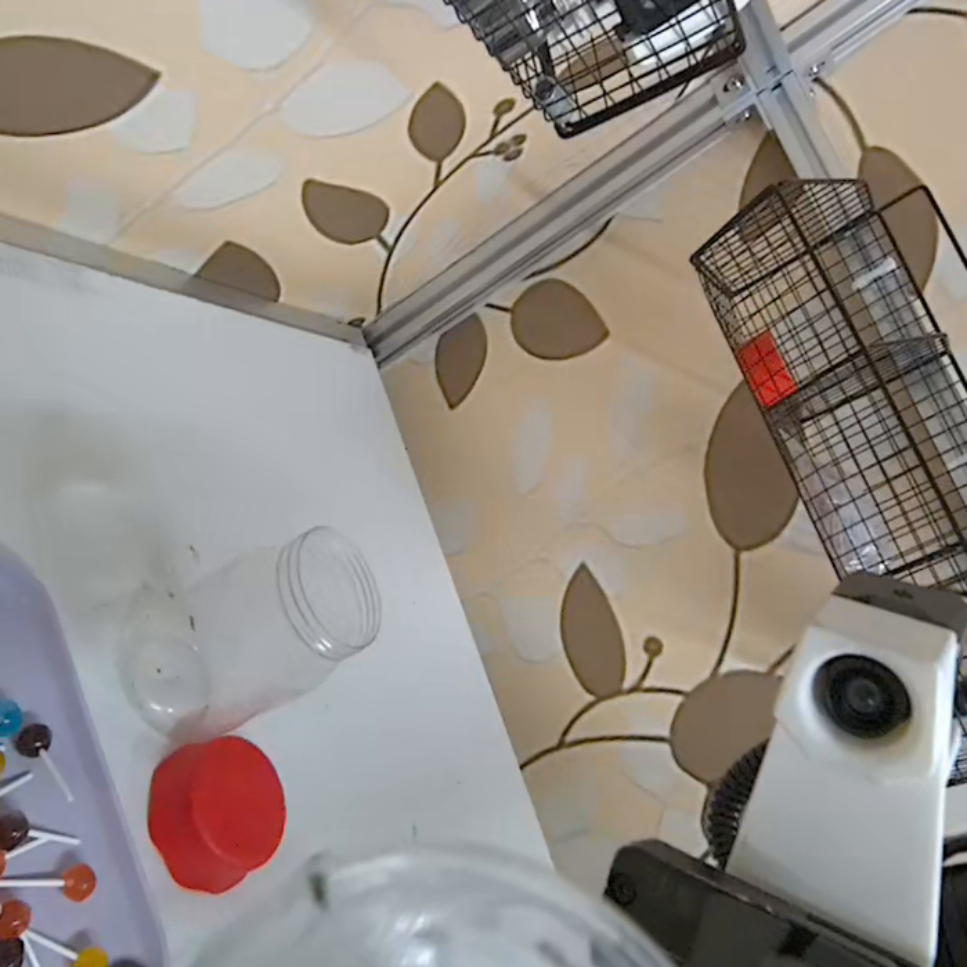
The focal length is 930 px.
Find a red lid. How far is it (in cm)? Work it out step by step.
Location: (220, 809)
Opposite edges: (181, 748), (251, 872)
Apparent size = sqrt((251 - 181)^2 + (872 - 748)^2) = 142 px
Physical size: about 6.9 cm
Distance = focal length * physical size / apparent size = 930 * 6.9 / 142 = 45.2 cm
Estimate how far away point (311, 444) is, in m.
0.735
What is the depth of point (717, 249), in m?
0.658
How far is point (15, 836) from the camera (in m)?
0.395
